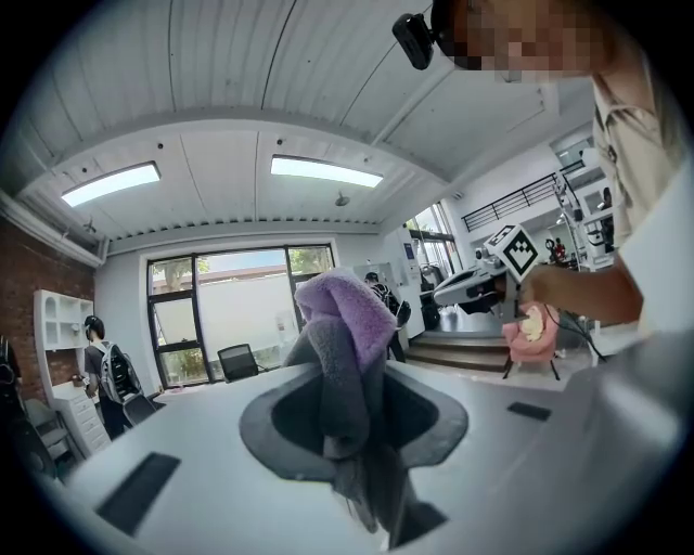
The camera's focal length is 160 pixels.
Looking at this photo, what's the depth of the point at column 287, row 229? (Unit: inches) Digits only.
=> 110.4
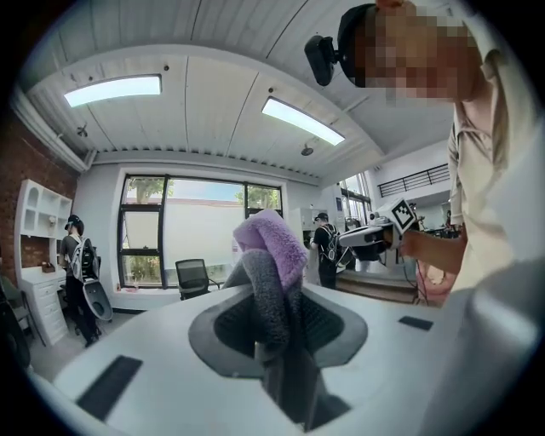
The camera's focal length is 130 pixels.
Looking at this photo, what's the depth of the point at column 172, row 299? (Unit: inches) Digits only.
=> 64.6
